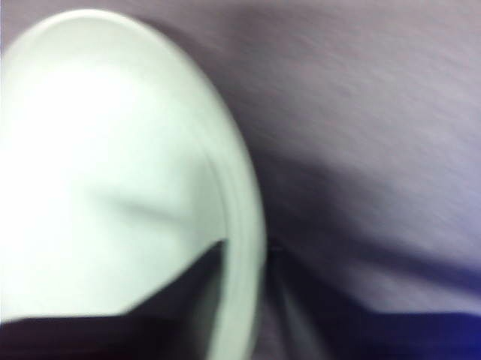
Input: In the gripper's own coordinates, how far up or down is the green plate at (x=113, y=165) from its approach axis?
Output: up by 1.9 centimeters
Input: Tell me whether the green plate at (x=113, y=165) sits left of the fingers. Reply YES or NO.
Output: YES
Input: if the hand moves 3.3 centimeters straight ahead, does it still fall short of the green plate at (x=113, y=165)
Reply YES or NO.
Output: YES
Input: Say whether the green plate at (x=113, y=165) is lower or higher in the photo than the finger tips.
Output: higher
